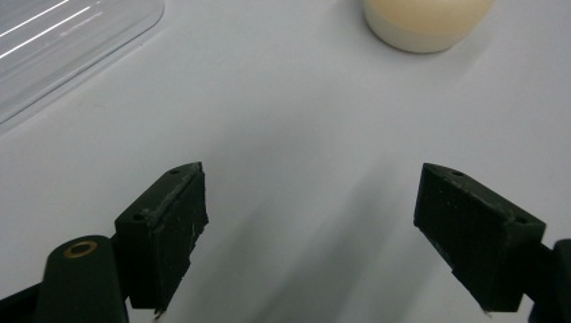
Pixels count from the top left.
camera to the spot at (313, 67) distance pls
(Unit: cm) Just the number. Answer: 16.7
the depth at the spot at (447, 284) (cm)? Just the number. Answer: 12.4
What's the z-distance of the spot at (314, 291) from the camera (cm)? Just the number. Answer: 12.2
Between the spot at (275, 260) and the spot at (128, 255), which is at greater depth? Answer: spot at (275, 260)
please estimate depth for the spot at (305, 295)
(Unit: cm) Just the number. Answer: 12.1
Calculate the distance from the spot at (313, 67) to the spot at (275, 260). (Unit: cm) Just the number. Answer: 10.7
